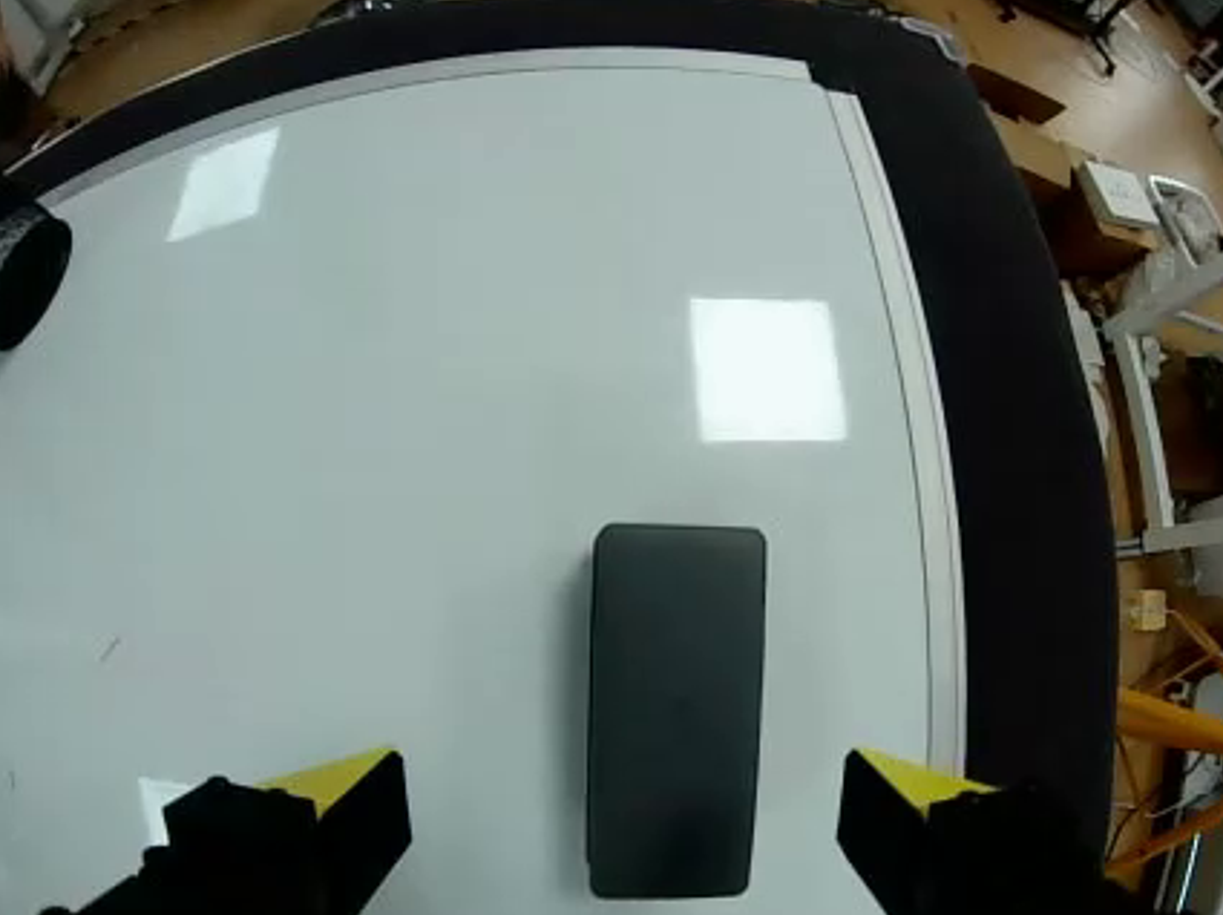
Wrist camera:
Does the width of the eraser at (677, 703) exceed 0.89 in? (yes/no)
Yes.

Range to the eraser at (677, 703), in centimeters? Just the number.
15.8

